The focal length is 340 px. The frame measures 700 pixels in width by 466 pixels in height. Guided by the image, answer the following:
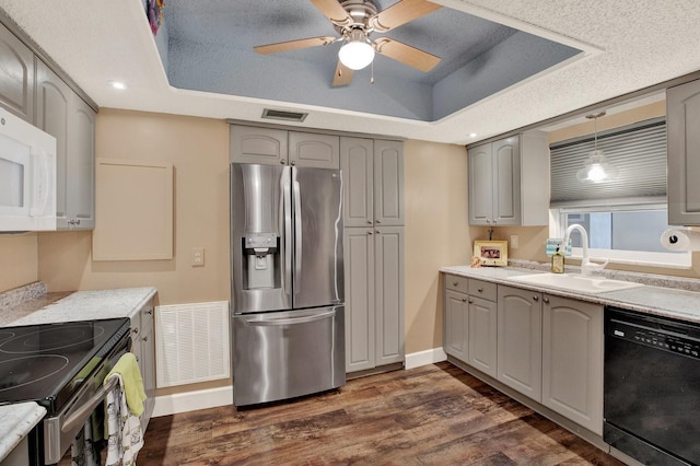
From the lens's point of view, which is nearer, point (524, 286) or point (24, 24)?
point (24, 24)

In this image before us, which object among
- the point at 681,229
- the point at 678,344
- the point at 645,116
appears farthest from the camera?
the point at 645,116

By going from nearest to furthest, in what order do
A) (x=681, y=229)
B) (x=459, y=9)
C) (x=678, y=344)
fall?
(x=459, y=9) → (x=678, y=344) → (x=681, y=229)

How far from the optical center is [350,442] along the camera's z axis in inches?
86.7

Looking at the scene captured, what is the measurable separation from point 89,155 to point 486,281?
9.96ft

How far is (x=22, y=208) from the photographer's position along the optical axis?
53.5 inches

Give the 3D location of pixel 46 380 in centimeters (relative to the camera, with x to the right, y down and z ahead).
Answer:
(-93, 45, 105)

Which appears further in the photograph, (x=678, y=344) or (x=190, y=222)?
(x=190, y=222)

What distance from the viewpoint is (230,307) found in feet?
8.72

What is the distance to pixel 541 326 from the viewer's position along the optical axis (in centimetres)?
239

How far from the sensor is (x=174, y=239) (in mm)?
2562

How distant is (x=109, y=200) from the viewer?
7.76 feet

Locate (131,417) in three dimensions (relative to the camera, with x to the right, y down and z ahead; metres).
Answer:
(-0.87, 0.73, 1.37)

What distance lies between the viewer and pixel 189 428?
2.36 metres

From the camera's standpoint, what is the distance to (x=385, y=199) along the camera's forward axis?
3219 mm

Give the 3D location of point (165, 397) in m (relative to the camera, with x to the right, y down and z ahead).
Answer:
(-1.36, 1.21, 2.53)

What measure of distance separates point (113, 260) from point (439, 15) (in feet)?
8.81

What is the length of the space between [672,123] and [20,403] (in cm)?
317

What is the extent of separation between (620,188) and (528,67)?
125 cm

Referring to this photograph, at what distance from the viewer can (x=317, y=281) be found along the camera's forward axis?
273 cm

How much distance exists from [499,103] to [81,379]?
2.66 meters

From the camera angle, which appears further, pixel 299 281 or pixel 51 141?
pixel 299 281

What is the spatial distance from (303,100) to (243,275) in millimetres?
1373
